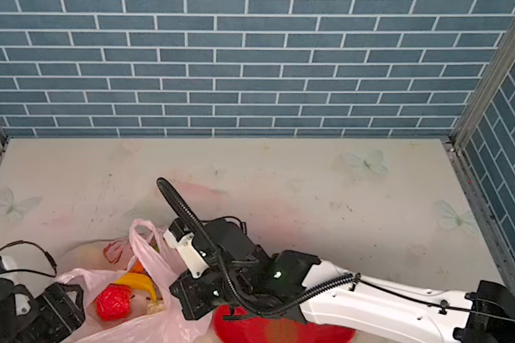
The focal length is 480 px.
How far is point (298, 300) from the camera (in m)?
0.553
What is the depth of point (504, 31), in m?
1.041
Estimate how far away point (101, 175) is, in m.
1.165
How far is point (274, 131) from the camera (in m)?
1.271
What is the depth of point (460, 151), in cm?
128.3
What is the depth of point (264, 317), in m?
0.587
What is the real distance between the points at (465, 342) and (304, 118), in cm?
83.4
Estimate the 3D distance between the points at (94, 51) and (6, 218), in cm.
42.1
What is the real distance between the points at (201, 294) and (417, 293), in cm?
30.7
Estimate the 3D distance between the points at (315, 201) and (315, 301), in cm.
58.5
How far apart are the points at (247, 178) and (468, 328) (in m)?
0.727
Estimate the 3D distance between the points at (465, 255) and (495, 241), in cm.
12.0
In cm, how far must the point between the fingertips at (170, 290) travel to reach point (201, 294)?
11.3
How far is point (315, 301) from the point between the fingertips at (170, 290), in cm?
32.2
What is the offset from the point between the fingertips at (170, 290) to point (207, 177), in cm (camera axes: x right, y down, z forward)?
6.0, -19.2, 34.9
